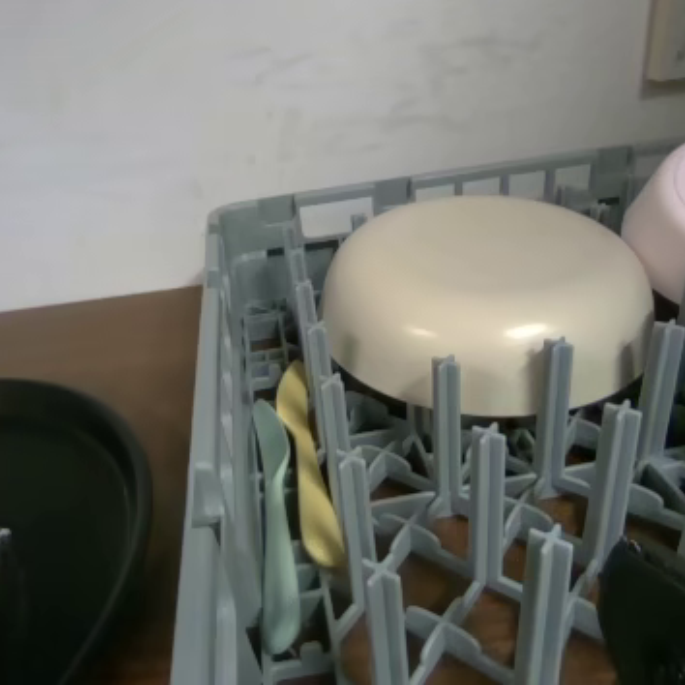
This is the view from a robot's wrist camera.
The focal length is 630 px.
Q1. Before I do anything, I need to know how wide the cream bowl seen at <469, 277> is. A rough figure will do.
A1. The span of the cream bowl seen at <469, 277> from edge to edge is 18cm.

Q2. checking depth order, the cream bowl seen at <469, 277> or the yellow utensil seen at <320, 523> nearer the camera?
A2. Comparing the cream bowl seen at <469, 277> with the yellow utensil seen at <320, 523>, the nearer to the camera is the yellow utensil.

Q3. Range to the pale blue utensil seen at <281, 595>? A rough figure will do.
A3. The pale blue utensil seen at <281, 595> sits 26cm from the camera.

